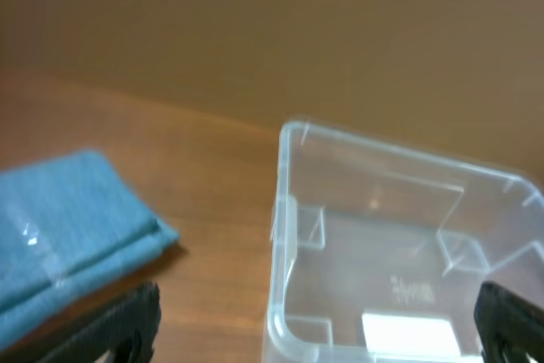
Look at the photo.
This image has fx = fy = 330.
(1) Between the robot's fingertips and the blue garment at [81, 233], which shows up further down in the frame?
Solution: the robot's fingertips
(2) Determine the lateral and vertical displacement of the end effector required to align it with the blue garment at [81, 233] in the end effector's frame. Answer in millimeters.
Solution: left by 234 / down by 113
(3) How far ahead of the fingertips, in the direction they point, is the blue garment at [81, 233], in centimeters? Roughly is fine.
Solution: 19
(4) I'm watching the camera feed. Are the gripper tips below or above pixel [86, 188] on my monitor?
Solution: below
